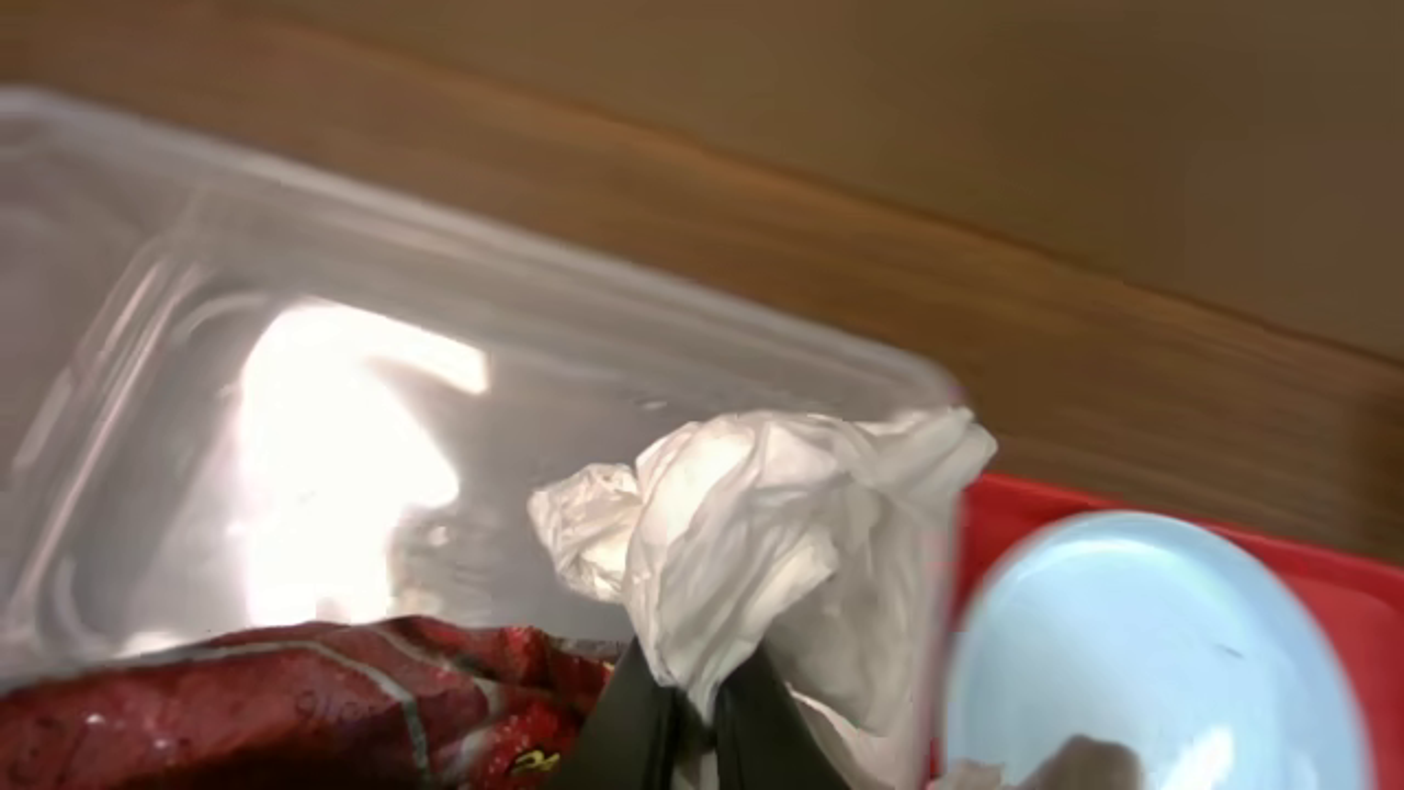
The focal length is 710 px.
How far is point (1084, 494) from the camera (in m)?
0.318
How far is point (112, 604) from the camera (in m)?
0.269
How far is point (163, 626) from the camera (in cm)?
26.9
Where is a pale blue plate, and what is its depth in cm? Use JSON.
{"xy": [1137, 639], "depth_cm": 31.2}
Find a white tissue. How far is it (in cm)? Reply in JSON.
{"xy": [768, 536], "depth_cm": 8.3}
